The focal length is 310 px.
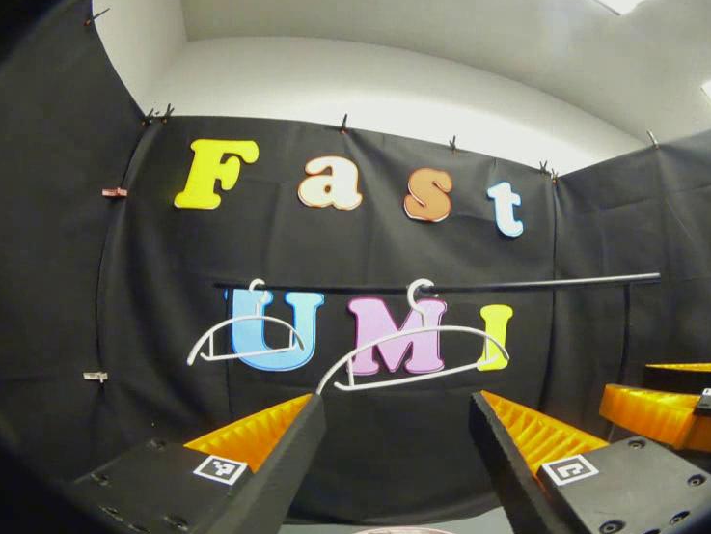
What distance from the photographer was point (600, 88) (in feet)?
5.132

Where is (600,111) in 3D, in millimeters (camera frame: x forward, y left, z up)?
(1857, -2253, 1678)

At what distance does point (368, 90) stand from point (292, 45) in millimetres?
867

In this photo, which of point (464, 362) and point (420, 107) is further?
point (420, 107)

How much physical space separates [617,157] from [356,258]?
1.251 meters

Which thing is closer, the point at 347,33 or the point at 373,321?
the point at 373,321

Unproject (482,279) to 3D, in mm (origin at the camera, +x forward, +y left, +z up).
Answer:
(1105, -484, -58)

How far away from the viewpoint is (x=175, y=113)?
1083mm

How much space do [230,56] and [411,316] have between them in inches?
96.52

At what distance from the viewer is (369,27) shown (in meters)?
1.740

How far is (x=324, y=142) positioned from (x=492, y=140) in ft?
4.172

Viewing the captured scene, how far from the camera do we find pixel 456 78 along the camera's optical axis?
1.906 m

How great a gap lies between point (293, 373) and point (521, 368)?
85.6 centimetres

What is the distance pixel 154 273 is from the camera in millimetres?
921

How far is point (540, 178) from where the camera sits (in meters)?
1.259

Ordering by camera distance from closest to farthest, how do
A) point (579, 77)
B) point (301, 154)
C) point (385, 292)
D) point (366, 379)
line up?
1. point (385, 292)
2. point (366, 379)
3. point (301, 154)
4. point (579, 77)

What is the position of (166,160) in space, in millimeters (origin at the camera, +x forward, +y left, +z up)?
(1003, 778, 463)

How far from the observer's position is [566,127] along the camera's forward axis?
6.163ft

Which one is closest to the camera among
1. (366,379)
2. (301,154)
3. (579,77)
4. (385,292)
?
(385,292)

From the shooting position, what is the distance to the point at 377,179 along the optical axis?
114.9 centimetres

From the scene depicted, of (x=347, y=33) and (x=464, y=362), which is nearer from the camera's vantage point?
(x=464, y=362)

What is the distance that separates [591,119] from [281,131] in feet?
9.277

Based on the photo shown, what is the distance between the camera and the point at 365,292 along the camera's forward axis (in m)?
0.563
